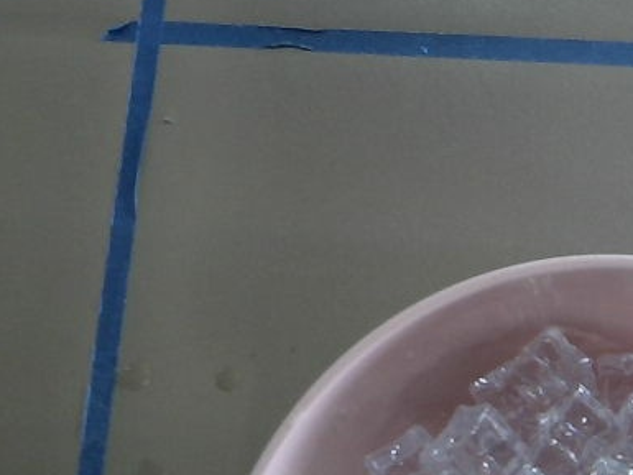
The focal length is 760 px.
In terms of distance from the camera, by what margin does the surface at (255, 114) exceed the surface at (433, 405)? Use a full sentence. Answer: The distance from the camera to the surface at (255, 114) exceeds that to the surface at (433, 405) by 6.2 cm.
Give the depth of the surface at (193, 0) relative to the camera. Use a full sentence. Answer: Seen from the camera, the surface at (193, 0) lies at a depth of 32.2 cm.
Please tell me the depth of the surface at (201, 129) as seen from the camera. Answer in a sentence. Answer: The distance between the camera and the surface at (201, 129) comes out to 31.4 cm.
What's the z-distance of the surface at (296, 337) from the camera? Tell me briefly. Answer: The camera depth at the surface at (296, 337) is 29.7 cm.
Judge whether the surface at (367, 120) lies more than 10 cm away from the camera. Answer: Yes
Between the surface at (193, 0) and the surface at (255, 114), how far is it? Reply in plain English. Answer: Straight-line distance, the surface at (255, 114) to the surface at (193, 0): 5.7 cm.
